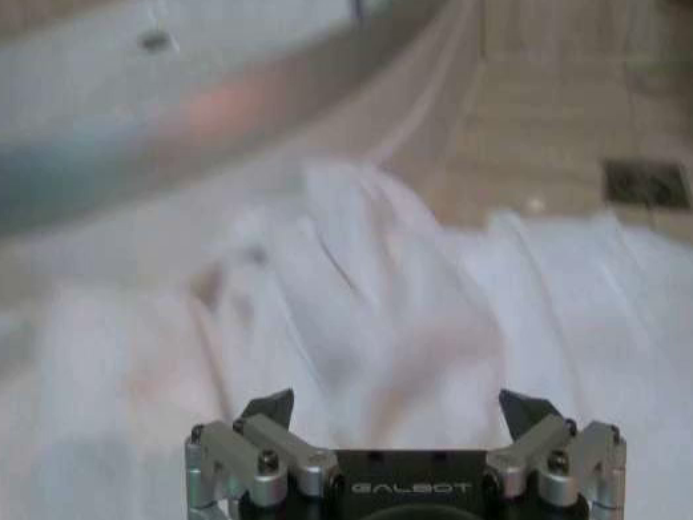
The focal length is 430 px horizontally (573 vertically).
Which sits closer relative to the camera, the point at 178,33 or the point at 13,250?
the point at 13,250

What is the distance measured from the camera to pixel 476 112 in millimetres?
676

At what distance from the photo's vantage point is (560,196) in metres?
0.503

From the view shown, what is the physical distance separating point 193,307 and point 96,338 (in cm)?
6.9

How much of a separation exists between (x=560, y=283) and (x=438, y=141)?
0.942ft

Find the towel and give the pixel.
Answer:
(385, 293)

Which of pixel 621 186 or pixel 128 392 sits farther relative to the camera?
pixel 621 186

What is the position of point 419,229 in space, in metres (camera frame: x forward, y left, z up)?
(0.352, -0.060, 0.019)

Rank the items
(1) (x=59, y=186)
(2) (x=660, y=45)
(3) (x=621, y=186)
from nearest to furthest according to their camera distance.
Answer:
(1) (x=59, y=186) → (3) (x=621, y=186) → (2) (x=660, y=45)

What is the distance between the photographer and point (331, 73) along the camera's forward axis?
1.443 feet

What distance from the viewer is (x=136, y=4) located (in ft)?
3.294

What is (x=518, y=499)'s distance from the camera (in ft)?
0.379

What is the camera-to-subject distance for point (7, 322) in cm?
39.1

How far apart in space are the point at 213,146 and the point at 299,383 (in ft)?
0.628

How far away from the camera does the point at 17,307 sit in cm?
38.9

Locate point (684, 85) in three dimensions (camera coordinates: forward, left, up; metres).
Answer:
(0.618, -0.514, 0.199)

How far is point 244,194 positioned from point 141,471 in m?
0.208

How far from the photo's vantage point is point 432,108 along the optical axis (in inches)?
23.16
